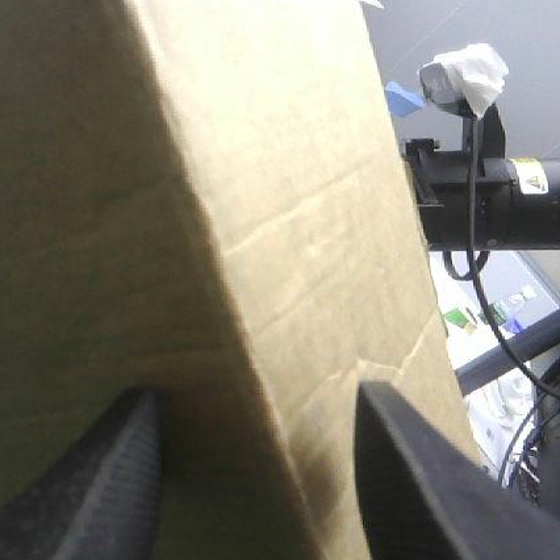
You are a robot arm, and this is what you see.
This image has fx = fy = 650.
Side of the box @ (99,212) with respect to the end effector: left or right?
left
Based on the hand-eye camera, up or down to aim at the box @ (99,212)?
up
